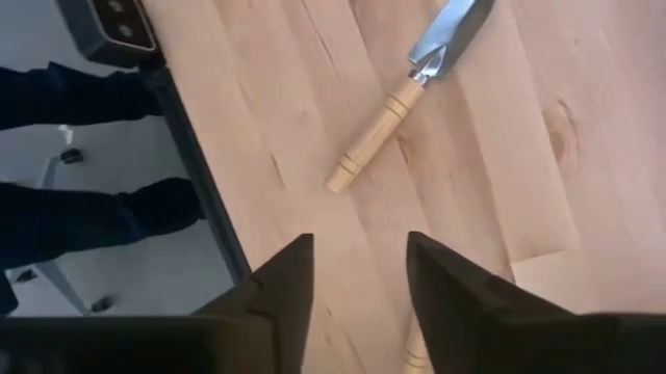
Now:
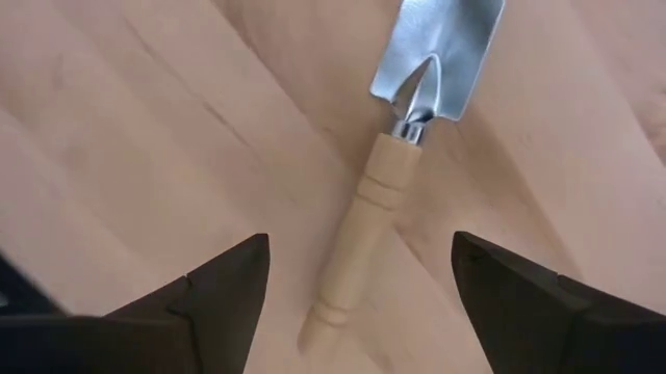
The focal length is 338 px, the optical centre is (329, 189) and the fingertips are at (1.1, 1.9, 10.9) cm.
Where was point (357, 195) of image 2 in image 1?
[383, 105]
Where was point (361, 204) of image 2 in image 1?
[384, 108]
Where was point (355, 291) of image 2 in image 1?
[366, 155]
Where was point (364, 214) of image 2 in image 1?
[384, 114]
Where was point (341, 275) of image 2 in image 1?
[361, 143]
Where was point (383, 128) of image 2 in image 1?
[408, 74]
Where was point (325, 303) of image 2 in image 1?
[346, 156]
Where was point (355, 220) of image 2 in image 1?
[378, 116]
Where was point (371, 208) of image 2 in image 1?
[388, 111]
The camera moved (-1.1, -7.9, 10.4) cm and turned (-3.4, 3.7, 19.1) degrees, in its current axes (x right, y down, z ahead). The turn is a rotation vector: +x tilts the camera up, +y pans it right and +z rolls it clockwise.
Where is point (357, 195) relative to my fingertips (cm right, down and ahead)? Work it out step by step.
In image 1: (383, 105)
Lens distortion: small
With the camera's turn undone = (383, 105) rotated by (3.4, -3.7, -19.1) degrees = (328, 75)
Disparity in y = 75 - 195 = -120 px
Pixels from centre = 75 - 189 = -114 px
Depth = (focal length × move down - pixels from centre × move ahead) / disparity = (338 × (-7.9) - (-114) × 10.4) / (-120) = (-2670.2 - (-1185.6)) / (-120) = -1484.6 / (-120) = 12.4 cm
Right of the camera = (x - centre x) × depth / focal length = (357 - 329) × 12.4 / 338 = 1.0 cm
Down from the camera = (y - centre y) × depth / focal length = (195 - 189) × 12.4 / 338 = 0.2 cm
Offset = (right, down, depth) - fingertips = (1.0, 0.2, 12.4) - (1.1, 1.9, 10.9) = (-0.1, -1.7, 1.5) cm
Between the fingers? no
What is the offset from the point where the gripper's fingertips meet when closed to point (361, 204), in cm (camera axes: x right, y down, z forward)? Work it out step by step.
In image 1: (384, 108)
Lens distortion: small
With the camera's turn undone = (384, 108) rotated by (3.4, -3.7, -19.1) degrees = (330, 77)
Disparity in y = 77 - 204 = -127 px
Pixels from centre = 77 - 189 = -112 px
Depth = (focal length × move down - pixels from centre × move ahead) / disparity = (338 × (-7.9) - (-112) × 10.4) / (-127) = (-2670.2 - (-1164.8)) / (-127) = -1505.4 / (-127) = 11.9 cm
Right of the camera = (x - centre x) × depth / focal length = (361 - 329) × 11.9 / 338 = 1.1 cm
Down from the camera = (y - centre y) × depth / focal length = (204 - 189) × 11.9 / 338 = 0.5 cm
Offset = (right, down, depth) - fingertips = (1.1, 0.5, 11.9) - (1.1, 1.9, 10.9) = (0.0, -1.4, 1.0) cm
Between the fingers? maybe
